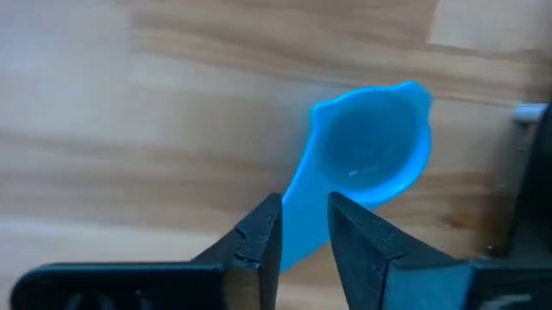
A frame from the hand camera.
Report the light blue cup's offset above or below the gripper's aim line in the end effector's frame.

To bring the jaws onto the light blue cup vertically in the wrist view, the gripper should travel 0.1cm up.

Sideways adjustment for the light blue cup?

The lateral shift required before the jaws line up with the light blue cup is 3.4cm to the right.

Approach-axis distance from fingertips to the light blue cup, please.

Counting only the direction the gripper points, the light blue cup is ahead of the jaw tips by 4.5cm.

